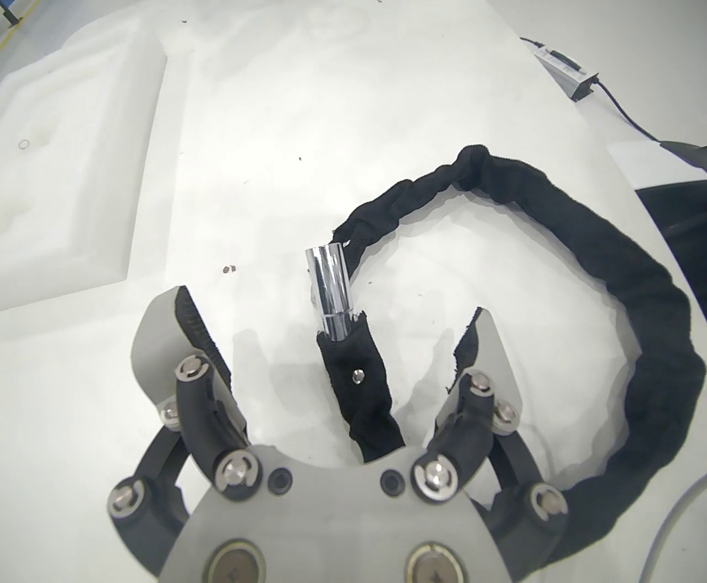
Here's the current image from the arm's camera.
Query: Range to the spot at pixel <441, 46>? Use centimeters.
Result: 24 cm
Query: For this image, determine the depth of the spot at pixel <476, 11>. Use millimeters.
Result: 256 mm
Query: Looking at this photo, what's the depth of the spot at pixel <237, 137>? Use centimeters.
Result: 22 cm
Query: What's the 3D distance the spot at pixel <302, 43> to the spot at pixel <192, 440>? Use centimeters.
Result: 36 cm
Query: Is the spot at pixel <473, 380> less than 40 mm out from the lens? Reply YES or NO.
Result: NO
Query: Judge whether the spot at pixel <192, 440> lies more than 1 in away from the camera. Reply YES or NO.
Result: YES
